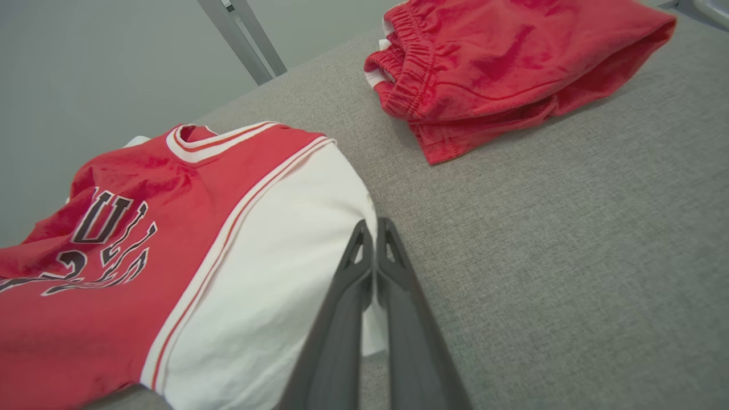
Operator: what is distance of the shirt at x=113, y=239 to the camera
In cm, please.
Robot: Around 23.6 cm
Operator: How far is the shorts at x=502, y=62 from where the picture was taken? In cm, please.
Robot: Around 15.6 cm
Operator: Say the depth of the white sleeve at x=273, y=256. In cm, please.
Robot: Around 13.3 cm
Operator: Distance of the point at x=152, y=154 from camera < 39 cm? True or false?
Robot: True
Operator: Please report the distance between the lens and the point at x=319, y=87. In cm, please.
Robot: Around 28.8 cm
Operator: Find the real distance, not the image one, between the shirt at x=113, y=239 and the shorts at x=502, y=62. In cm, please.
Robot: Around 32.4 cm
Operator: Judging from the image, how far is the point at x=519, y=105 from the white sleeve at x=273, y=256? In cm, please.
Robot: Around 15.0 cm
